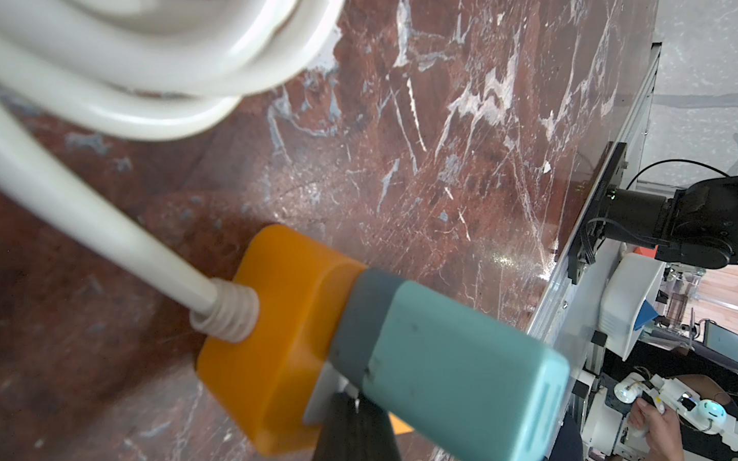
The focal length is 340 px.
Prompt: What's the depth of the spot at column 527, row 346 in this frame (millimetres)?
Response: 66 millimetres

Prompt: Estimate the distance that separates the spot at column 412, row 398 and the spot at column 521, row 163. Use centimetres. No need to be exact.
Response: 21 centimetres

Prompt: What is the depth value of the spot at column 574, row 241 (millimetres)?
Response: 431 millimetres

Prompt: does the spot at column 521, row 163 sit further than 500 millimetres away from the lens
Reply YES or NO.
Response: NO

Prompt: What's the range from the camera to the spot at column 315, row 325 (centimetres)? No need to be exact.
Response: 8 centimetres

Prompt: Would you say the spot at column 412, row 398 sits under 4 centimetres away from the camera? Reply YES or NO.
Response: NO

